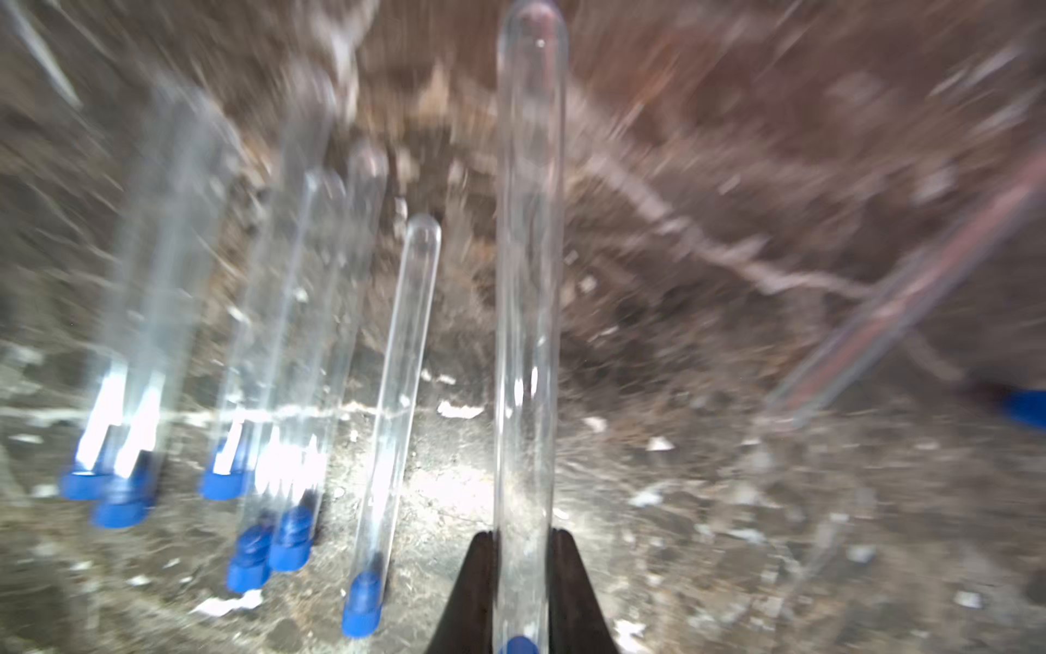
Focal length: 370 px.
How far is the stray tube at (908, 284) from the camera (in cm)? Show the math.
True size: about 2.1 cm
Edges: (895, 270), (931, 308)
Apparent size = sqrt((931 - 895)^2 + (308 - 270)^2) = 52 px
Distance from the camera = focal length * true size / apparent size = 370 * 2.1 / 52 = 14.9 cm
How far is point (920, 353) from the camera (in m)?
0.15
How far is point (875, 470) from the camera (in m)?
0.15
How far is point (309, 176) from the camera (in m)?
0.15
